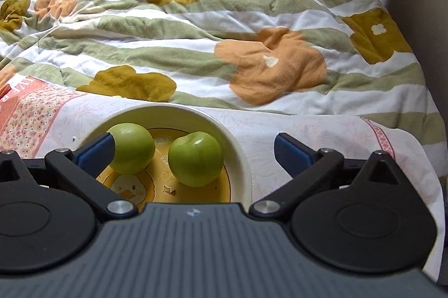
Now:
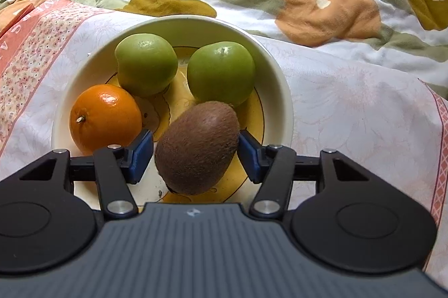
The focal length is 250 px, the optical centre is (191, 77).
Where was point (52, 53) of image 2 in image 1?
[38, 136]
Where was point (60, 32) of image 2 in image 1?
[42, 115]
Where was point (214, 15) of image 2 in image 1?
[174, 87]
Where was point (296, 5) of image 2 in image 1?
[246, 68]
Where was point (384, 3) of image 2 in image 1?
[328, 50]
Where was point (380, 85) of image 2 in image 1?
[323, 134]
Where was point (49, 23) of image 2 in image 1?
[30, 106]
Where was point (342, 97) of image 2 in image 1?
hidden
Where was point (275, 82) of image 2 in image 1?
[234, 151]
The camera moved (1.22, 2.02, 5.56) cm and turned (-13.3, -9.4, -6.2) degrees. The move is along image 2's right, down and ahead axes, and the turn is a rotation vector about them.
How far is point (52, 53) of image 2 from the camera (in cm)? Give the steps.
Match in image 1: (38, 136)
Lens distortion: too large to triangulate
Depth ~ 30.6 cm
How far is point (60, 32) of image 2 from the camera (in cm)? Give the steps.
Match in image 1: (42, 115)
Lens distortion: too large to triangulate
Depth ~ 32.5 cm
